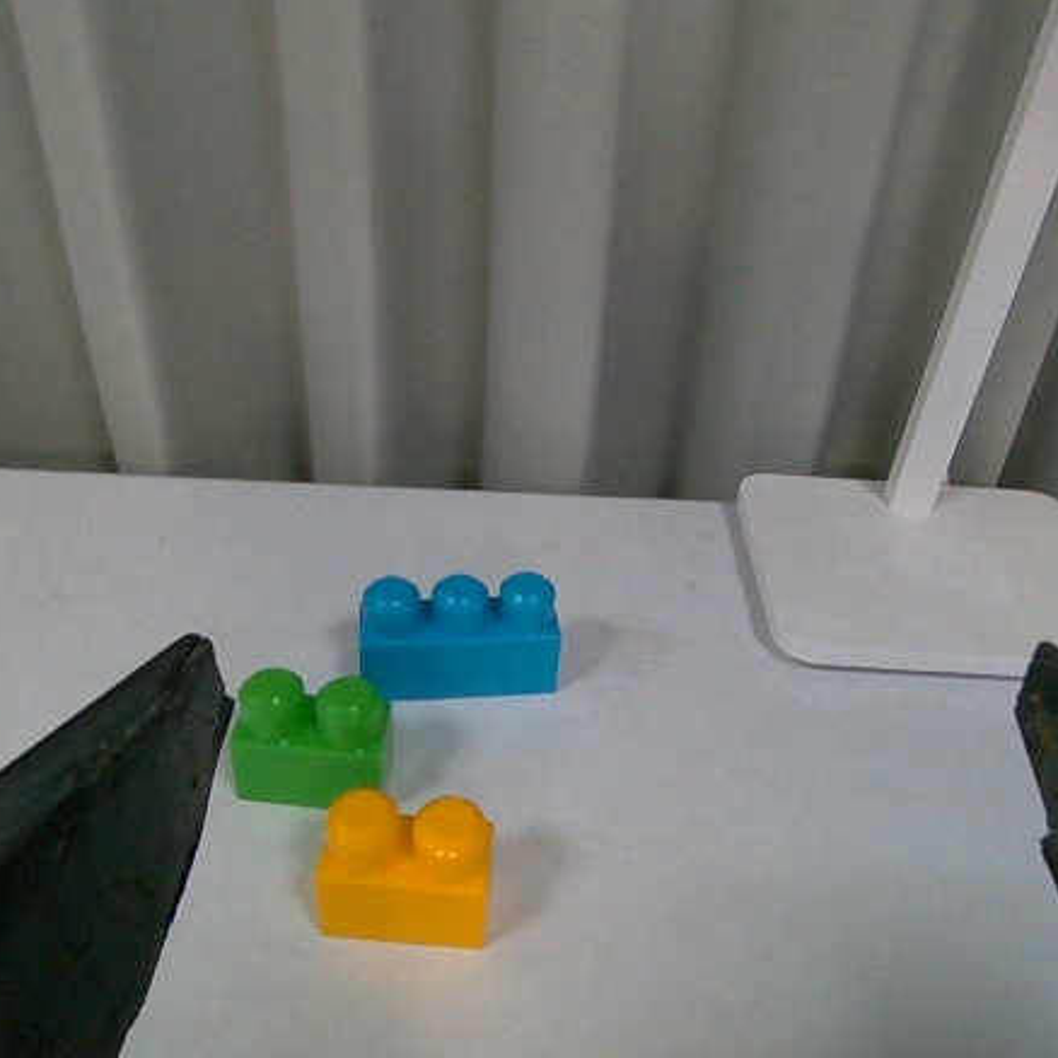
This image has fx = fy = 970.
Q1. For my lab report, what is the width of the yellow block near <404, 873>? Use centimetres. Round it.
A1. 6 cm

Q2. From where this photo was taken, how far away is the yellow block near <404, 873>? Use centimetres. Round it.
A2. 35 cm

